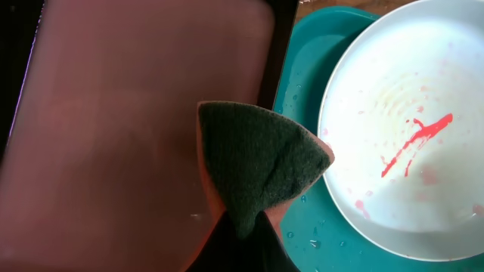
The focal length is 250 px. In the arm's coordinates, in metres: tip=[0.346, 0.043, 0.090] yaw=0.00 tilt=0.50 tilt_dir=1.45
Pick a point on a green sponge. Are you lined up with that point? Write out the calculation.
Green sponge: at (266, 159)
Where the gripper would land: (233, 186)
Error right in the picture ≈ 0.009 m
Error up in the picture ≈ 0.025 m
Picture right, in the arm's axes = (cos(yaw), sin(yaw)) = (cos(0.00), sin(0.00)) = (1.000, 0.000)
Picture up, in the arm's axes = (-sin(yaw), cos(yaw)) = (0.000, 1.000)
Move = error right × picture right + error up × picture up = 0.009 × (1.000, 0.000) + 0.025 × (0.000, 1.000) = (0.009, 0.025) m
Goal = tip + move = (0.346, 0.043) + (0.009, 0.025) = (0.355, 0.068) m
Length of the move = √(0.009² + 0.025²) = 0.027 m
Lined up (within 0.02 m)? 0.027 ≥ 0.02, so no
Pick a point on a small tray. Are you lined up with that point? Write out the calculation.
Small tray: at (327, 248)
Where the gripper would land: (233, 186)
Error right in the picture ≈ 0.075 m
Error up in the picture ≈ -0.050 m
Picture right, in the arm's axes = (cos(yaw), sin(yaw)) = (cos(0.00), sin(0.00)) = (1.000, 0.000)
Picture up, in the arm's axes = (-sin(yaw), cos(yaw)) = (0.000, 1.000)
Move = error right × picture right + error up × picture up = 0.075 × (1.000, 0.000) + (-0.050) × (0.000, 1.000) = (0.075, -0.050) m
Goal = tip + move = (0.346, 0.043) + (0.075, -0.050) = (0.421, -0.007) m
Length of the move = √(0.075² + (-0.050)²) = 0.090 m
Lined up (within 0.02 m)? 0.090 ≥ 0.02, so no
